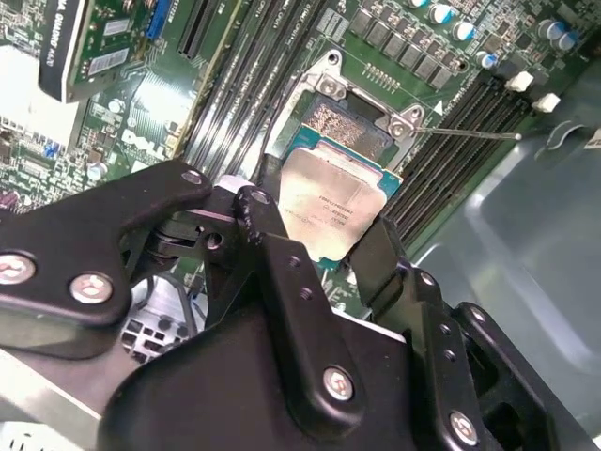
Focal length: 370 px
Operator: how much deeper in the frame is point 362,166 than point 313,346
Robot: About 3.0 in
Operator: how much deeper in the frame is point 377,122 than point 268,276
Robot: About 5.1 in
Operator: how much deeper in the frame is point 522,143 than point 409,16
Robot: About 1.3 in
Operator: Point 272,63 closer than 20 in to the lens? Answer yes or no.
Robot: Yes
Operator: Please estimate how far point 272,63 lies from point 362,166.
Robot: About 3.6 in
